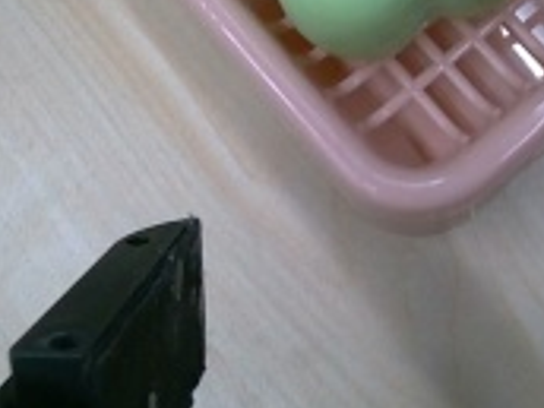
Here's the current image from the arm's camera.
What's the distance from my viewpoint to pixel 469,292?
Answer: about 15.4 centimeters
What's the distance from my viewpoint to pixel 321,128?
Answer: about 13.3 centimeters
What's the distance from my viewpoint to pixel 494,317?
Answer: about 15.2 centimeters
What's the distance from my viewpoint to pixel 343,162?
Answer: about 13.2 centimeters
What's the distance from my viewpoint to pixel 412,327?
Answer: about 15.6 centimeters
